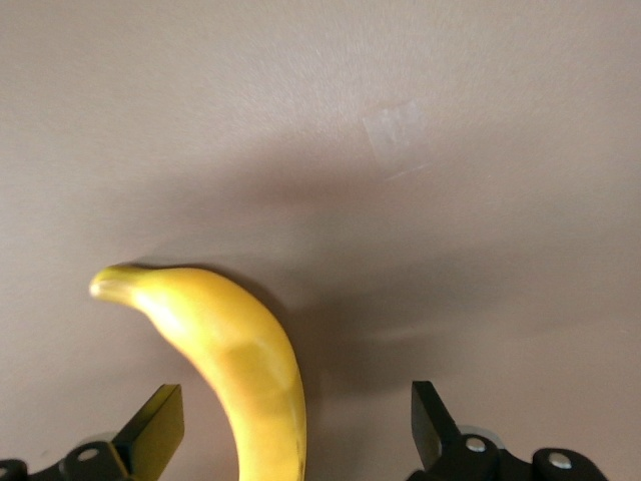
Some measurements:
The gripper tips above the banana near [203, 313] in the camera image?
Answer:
No.
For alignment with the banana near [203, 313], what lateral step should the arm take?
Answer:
Just about 42 mm to the left.
